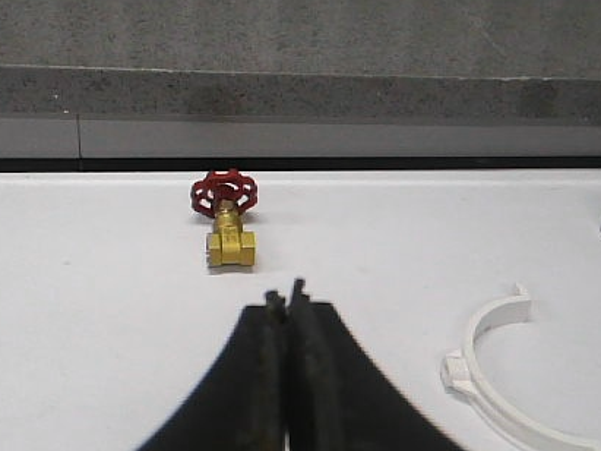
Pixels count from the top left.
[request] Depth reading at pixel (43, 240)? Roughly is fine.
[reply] 52 cm
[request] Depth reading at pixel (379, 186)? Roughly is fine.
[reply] 63 cm
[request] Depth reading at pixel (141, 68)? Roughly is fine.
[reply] 55 cm
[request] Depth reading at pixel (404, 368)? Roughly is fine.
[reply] 46 cm
